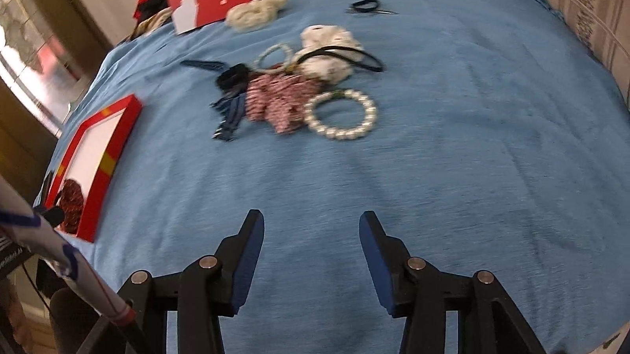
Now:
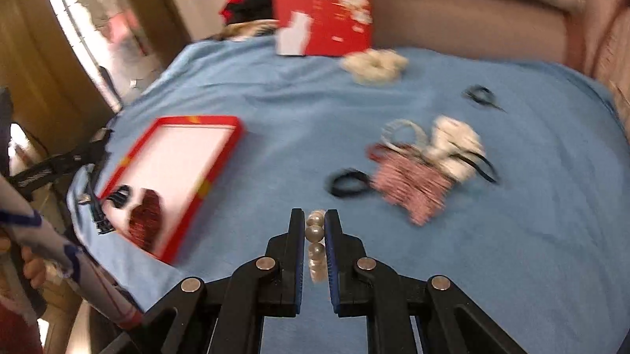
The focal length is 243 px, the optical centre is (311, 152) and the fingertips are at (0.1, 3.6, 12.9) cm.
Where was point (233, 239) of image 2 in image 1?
[131, 201]
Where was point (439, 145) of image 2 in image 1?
[302, 52]
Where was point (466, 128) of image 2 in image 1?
[332, 28]
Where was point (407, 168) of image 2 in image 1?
[268, 83]
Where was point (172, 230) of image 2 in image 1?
[85, 209]
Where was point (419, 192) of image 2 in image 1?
[278, 99]
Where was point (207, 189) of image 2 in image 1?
[114, 166]
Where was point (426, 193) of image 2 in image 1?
[287, 99]
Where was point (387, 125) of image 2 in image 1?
[259, 56]
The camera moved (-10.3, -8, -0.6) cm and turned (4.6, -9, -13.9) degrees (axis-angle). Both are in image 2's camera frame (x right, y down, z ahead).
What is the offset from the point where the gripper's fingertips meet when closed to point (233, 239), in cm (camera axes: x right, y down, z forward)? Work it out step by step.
Match in image 1: (131, 201)
Lens distortion: too large to triangulate
Estimated depth ≈ 27.8 cm
Right of the camera ≈ -9.6 cm
Down from the camera ≈ 10.8 cm
From the fingertips = (right, down, depth) - fingertips = (-9.6, 10.8, 27.8) - (0.1, 3.6, 12.9) = (-9.7, 7.2, 14.9) cm
Between the fingers? no
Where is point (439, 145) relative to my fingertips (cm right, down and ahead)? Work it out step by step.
Match in image 1: (302, 52)
Lens distortion: too large to triangulate
Estimated depth ≈ 27.5 cm
Right of the camera ≈ 16.1 cm
Down from the camera ≈ -0.9 cm
From the fingertips = (right, down, depth) - fingertips = (16.1, -0.9, 27.5) - (0.1, 3.6, 12.9) = (16.0, -4.5, 14.6) cm
Between the fingers? no
